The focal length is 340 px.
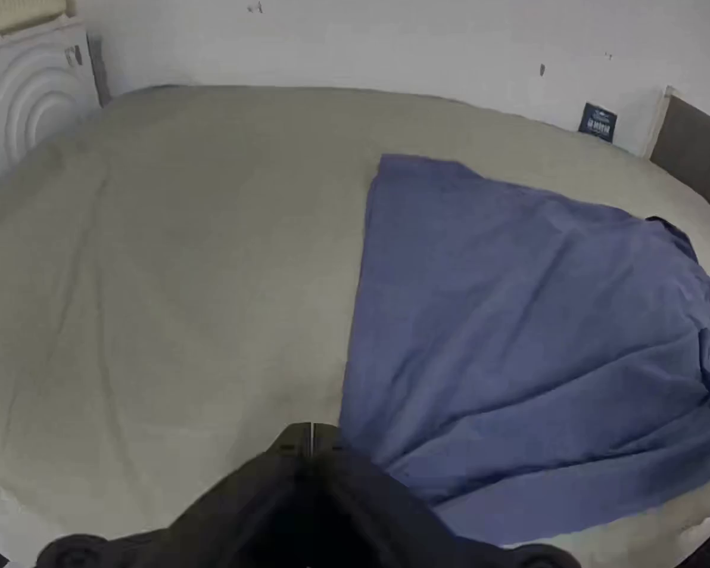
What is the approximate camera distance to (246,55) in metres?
0.918

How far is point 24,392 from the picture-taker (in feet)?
0.595

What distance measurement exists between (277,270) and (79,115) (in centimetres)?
109.4

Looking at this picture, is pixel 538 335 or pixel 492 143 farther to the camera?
pixel 492 143

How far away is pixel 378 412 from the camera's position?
226 mm

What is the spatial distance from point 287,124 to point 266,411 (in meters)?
0.565

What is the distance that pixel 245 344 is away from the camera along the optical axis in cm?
25.1

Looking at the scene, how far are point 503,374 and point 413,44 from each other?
1059 millimetres

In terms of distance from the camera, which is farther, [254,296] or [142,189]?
[142,189]

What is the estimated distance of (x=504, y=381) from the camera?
250 mm

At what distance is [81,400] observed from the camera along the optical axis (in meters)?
0.192

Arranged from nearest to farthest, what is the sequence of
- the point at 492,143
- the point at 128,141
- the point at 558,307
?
the point at 558,307 → the point at 128,141 → the point at 492,143

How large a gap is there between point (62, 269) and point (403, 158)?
46.9 centimetres

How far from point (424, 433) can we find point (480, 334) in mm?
103

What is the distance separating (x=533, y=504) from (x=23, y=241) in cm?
61.9

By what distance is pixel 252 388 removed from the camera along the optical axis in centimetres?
22.7

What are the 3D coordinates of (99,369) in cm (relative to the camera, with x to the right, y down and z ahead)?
(-20.3, 7.0, 21.3)

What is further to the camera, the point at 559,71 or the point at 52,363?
the point at 559,71

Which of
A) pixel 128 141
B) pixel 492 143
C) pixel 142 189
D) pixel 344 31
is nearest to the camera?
pixel 142 189

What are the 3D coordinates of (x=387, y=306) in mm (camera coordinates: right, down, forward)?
(28, 19, 291)

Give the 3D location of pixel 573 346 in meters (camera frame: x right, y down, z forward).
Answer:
(0.209, 0.058, 0.277)

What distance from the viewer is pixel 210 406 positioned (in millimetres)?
213

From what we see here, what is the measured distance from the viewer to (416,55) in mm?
926
